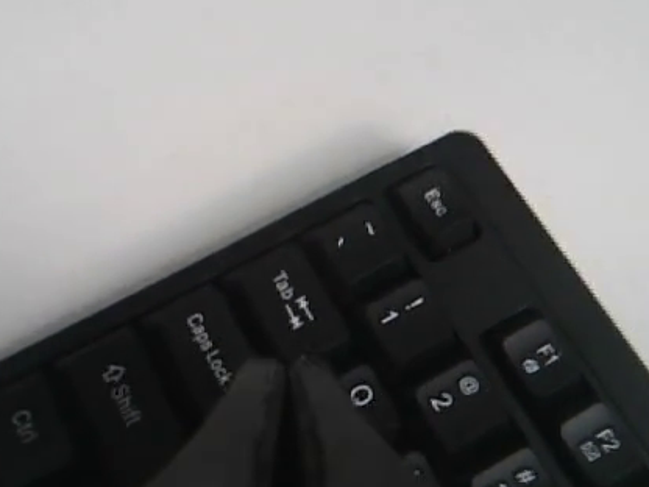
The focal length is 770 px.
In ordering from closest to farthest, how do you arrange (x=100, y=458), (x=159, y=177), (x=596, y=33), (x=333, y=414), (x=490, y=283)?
(x=333, y=414) → (x=100, y=458) → (x=490, y=283) → (x=159, y=177) → (x=596, y=33)

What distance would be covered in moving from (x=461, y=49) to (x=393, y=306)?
85 millimetres

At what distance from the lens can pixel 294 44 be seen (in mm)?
203

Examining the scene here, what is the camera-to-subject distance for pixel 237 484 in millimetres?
78

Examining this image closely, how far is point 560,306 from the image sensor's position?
0.535 ft

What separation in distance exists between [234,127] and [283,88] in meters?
0.017

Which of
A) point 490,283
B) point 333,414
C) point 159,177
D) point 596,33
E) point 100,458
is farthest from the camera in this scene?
point 596,33

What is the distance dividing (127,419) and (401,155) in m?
0.093

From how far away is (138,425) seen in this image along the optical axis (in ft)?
0.475

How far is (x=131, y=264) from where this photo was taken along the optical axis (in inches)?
6.90

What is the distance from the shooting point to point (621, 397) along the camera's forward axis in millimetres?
157

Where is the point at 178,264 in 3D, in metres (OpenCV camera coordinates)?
(-0.034, 0.005, 0.176)

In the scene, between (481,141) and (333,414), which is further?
(481,141)

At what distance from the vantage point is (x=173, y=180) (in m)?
0.184

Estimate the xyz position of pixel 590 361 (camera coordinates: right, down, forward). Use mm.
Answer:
(53, 24, 159)

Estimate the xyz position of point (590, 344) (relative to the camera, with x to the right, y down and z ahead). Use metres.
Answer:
(0.054, 0.020, 0.161)

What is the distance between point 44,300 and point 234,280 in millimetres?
46

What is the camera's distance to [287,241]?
16.3cm

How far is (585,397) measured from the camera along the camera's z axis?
15.5 cm

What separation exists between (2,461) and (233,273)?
0.185ft

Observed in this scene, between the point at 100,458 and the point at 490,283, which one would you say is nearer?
the point at 100,458

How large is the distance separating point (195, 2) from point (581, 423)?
0.457ft

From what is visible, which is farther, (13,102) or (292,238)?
(13,102)
